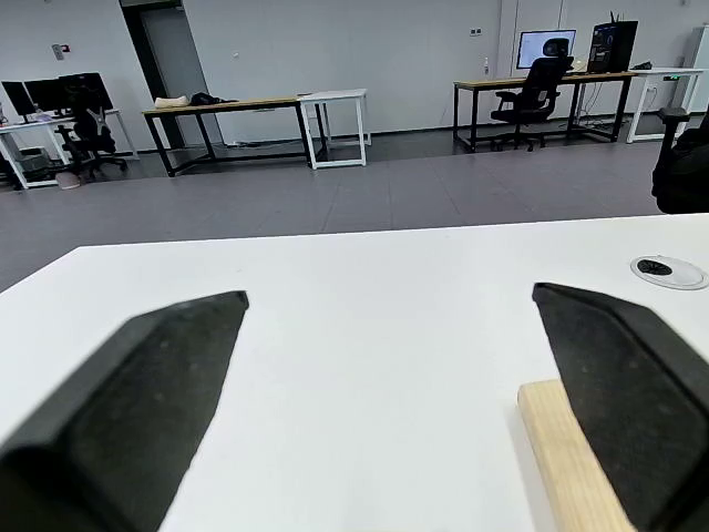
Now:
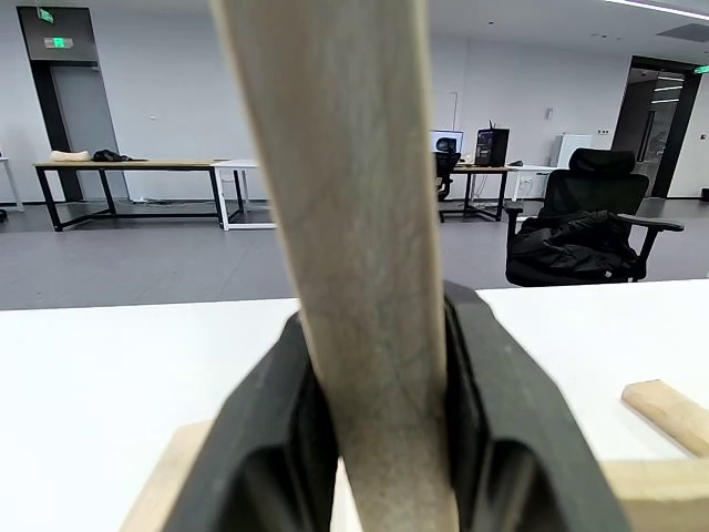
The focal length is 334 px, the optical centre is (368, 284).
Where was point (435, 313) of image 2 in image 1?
moved
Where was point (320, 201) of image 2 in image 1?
moved
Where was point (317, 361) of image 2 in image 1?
moved
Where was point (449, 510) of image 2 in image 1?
out of view
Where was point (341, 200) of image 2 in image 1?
moved
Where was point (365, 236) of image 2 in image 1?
moved
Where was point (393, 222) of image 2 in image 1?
moved
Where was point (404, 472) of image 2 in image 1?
out of view
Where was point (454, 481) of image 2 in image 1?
on the gripper
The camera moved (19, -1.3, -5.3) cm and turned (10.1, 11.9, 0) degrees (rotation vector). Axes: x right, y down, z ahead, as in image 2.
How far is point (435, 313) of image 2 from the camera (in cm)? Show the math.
Same point in image 1: it moved, so can't triangulate
Depth by eye ≈ 5.8 cm
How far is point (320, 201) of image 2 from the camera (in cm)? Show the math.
Same point in image 1: it moved, so can't triangulate
Depth by eye ≈ 5.2 cm
